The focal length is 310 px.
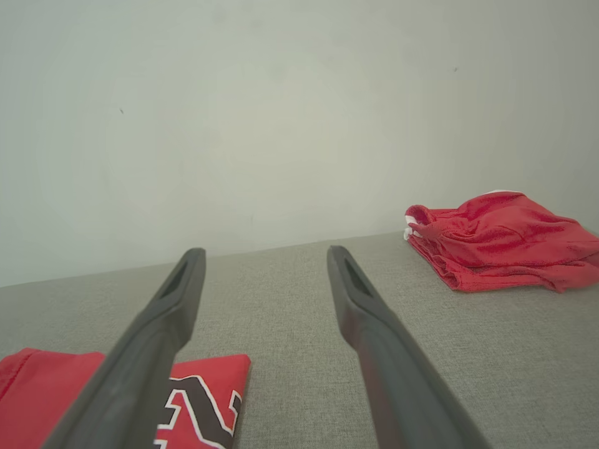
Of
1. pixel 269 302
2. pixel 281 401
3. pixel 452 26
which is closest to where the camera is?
pixel 281 401

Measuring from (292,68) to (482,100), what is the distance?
1.094ft

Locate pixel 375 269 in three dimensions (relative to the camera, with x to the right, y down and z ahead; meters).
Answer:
(0.091, 0.054, 0.375)

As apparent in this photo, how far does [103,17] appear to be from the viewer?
0.49 meters

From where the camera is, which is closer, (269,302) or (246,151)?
(269,302)

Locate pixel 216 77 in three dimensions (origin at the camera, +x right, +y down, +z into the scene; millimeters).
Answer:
(-145, -260, 528)

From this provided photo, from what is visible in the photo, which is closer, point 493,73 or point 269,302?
point 269,302

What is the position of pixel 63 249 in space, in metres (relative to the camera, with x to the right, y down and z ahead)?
(-0.542, 0.059, 0.659)

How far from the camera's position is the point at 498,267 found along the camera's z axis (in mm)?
312

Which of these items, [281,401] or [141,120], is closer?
[281,401]

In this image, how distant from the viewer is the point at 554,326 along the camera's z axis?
0.26 m

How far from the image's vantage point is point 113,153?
0.58m

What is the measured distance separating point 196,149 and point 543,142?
639 mm

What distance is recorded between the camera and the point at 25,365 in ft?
0.76

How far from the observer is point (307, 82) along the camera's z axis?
534mm

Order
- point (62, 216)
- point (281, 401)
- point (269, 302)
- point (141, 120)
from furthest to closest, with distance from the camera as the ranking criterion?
point (62, 216)
point (141, 120)
point (269, 302)
point (281, 401)

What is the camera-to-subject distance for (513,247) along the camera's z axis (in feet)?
1.04

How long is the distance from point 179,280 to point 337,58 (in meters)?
0.53

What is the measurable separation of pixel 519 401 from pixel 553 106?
559 millimetres

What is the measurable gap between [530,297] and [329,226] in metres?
0.38

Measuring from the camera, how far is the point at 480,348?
25.0 centimetres

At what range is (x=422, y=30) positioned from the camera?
507mm

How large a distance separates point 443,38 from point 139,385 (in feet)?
2.05
